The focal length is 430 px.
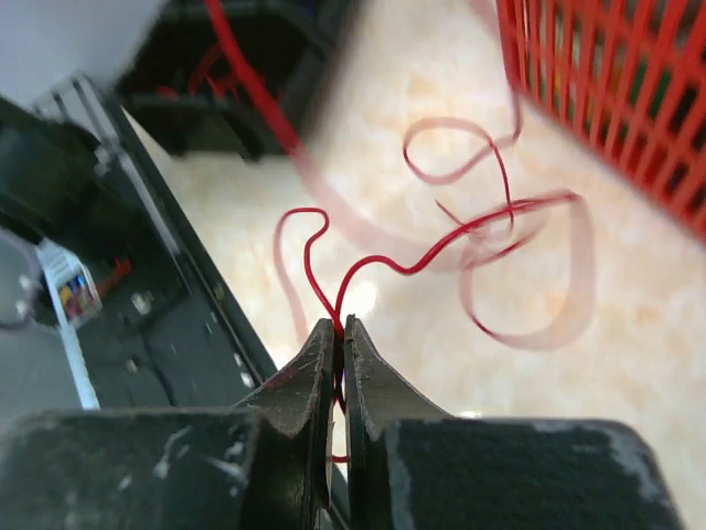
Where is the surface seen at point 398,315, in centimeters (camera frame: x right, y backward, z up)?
(3.2, -30.7, -3.3)

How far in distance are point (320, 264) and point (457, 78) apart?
8.26 inches

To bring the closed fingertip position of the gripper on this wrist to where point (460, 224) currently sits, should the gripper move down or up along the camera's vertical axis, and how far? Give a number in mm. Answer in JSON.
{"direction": "up", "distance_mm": 53}

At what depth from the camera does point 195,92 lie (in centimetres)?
45.6

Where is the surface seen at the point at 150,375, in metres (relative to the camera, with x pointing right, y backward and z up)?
(-0.157, -0.333, -0.083)

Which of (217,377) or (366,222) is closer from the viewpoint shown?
(217,377)

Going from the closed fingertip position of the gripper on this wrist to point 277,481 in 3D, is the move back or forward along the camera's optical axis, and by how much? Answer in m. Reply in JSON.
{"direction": "back", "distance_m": 0.111}

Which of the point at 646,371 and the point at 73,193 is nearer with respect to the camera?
the point at 646,371

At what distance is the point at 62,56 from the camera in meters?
0.543

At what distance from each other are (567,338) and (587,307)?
0.081 ft

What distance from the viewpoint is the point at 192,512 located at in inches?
1.15

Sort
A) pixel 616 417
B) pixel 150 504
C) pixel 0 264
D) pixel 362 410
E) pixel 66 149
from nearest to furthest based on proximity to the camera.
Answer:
pixel 150 504 < pixel 362 410 < pixel 616 417 < pixel 66 149 < pixel 0 264

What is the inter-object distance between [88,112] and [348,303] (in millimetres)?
441

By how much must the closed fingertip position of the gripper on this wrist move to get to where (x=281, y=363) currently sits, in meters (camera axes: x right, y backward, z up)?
(-0.048, -0.167, -0.049)

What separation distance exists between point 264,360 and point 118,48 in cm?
50.4

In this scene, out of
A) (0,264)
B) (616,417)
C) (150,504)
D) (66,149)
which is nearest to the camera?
(150,504)

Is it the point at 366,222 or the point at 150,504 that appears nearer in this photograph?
the point at 150,504

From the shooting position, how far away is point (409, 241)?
33.0cm

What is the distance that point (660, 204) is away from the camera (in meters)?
0.277

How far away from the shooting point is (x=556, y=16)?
0.254m

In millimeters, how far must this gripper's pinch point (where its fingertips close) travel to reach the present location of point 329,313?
164

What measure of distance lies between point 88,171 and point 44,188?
3.5 cm

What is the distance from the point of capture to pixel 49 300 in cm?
40.5

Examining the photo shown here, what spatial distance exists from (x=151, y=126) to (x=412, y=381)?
1.072 ft

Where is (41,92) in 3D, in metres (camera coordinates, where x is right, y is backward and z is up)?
(-0.405, -0.556, 0.229)

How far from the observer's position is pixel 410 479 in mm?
31

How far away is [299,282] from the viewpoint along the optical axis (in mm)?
341
